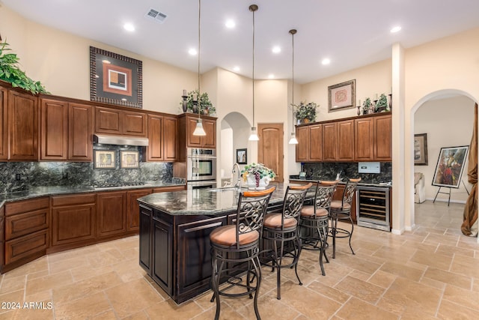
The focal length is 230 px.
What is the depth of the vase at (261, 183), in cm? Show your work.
Endpoints: (246, 181), (269, 184)
Actual size ≈ 33.5 cm
Size in pixels = √((269 − 246)² + (184 − 181)²) = 23 px
Distance from the camera = focal length × actual size / size in pixels = 230 × 33.5 / 23 = 335.0 cm
